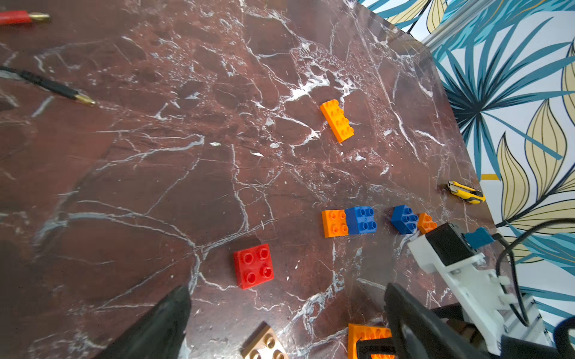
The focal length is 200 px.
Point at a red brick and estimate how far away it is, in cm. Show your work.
Location: (253, 266)
Edge pixels: (235, 270), (272, 263)
Span in pixels = √((272 - 235)² + (270 - 263)²) = 38 px
Real span ≈ 3.5 cm
Depth = focal length · real span / span in pixels = 200 · 3.5 / 38 = 18.4 cm
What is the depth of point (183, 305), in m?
0.089
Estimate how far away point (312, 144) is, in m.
0.294
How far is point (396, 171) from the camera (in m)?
0.377
